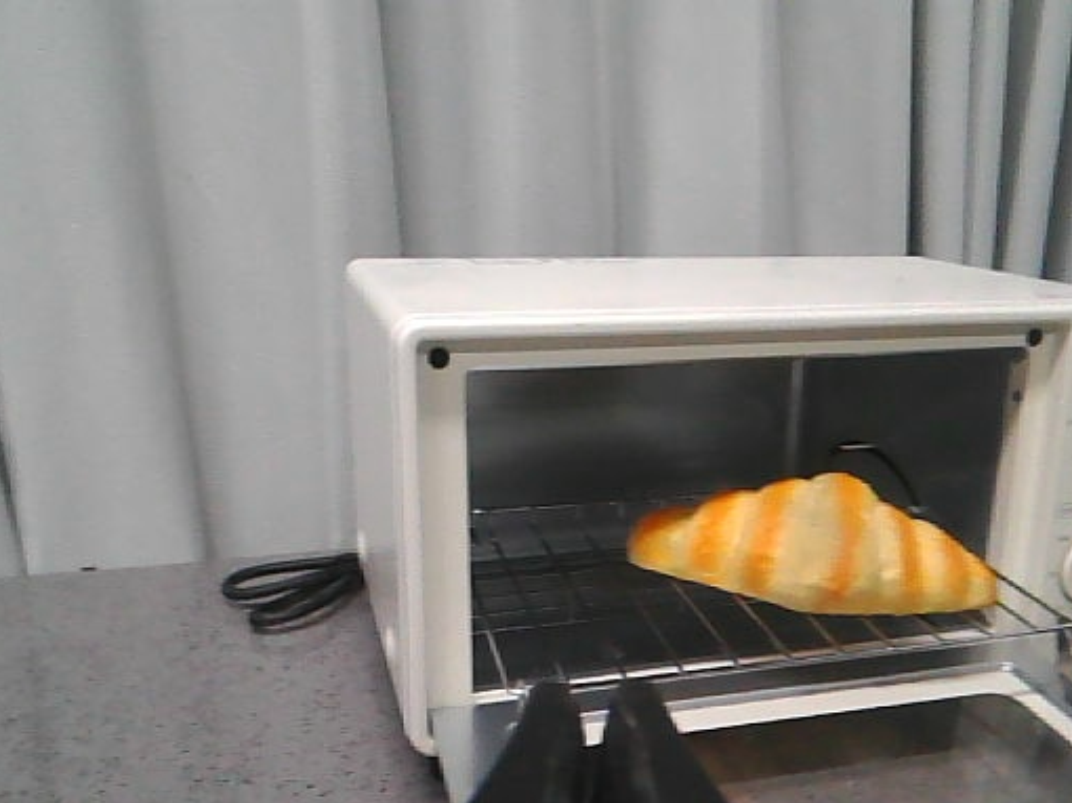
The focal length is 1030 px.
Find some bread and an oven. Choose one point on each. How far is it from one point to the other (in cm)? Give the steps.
Bread: pixel (814, 545), depth ≈ 42.7 cm
Oven: pixel (932, 768), depth ≈ 46.7 cm
Offset across the image ≈ 11.9 cm
Depth offset = 46.7 - 42.7 = 4.0 cm
Total distance = √(offset across the image² + depth offset²) = √(11.9² + 4.0²) = 12.6 cm
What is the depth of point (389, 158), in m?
0.645
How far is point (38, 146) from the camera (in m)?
0.581
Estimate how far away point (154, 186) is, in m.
0.622
